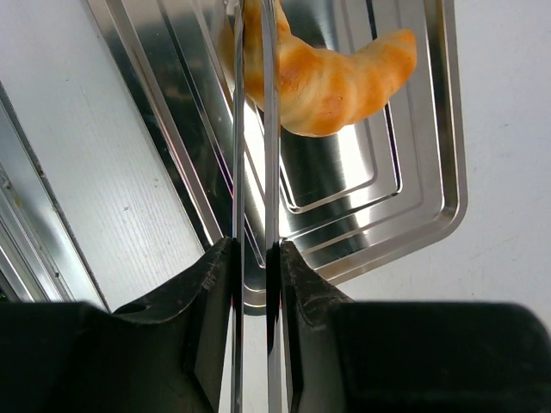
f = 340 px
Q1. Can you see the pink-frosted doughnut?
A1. no

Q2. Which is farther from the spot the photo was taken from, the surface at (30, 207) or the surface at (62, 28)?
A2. surface at (30, 207)

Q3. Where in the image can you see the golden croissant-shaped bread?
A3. (336, 82)

